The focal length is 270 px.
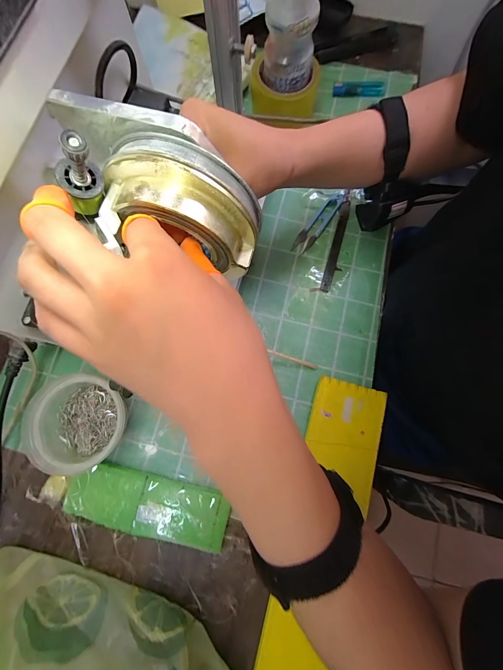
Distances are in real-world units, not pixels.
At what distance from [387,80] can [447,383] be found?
471 mm

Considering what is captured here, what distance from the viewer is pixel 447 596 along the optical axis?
0.664 ft

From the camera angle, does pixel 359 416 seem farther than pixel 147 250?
Yes

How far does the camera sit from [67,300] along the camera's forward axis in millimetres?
139

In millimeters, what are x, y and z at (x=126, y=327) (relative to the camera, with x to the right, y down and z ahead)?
(-60, -3, 131)

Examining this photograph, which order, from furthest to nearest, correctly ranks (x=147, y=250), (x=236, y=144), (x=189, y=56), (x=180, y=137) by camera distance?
1. (x=189, y=56)
2. (x=236, y=144)
3. (x=180, y=137)
4. (x=147, y=250)

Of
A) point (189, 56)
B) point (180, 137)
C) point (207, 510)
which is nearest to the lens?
point (180, 137)

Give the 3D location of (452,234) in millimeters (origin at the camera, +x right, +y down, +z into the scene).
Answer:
(281, -141, 382)

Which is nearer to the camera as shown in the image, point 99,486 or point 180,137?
point 180,137

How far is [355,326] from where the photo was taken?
353 millimetres

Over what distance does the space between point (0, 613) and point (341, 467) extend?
13.42 inches

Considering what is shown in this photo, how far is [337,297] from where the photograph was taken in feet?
1.185

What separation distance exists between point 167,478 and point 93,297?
0.262 m

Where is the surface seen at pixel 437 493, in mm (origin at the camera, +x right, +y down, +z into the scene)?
(236, 202, 347)

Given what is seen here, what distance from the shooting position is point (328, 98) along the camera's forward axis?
43.2cm

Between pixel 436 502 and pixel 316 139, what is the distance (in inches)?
17.20

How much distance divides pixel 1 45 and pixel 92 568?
0.439m

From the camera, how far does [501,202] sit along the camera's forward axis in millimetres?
351

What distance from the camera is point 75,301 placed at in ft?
0.455

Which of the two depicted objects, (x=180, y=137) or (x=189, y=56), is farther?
(x=189, y=56)

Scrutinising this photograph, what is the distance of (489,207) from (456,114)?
5.72 inches

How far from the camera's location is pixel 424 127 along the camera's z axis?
0.275 m

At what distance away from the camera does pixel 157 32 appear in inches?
16.54
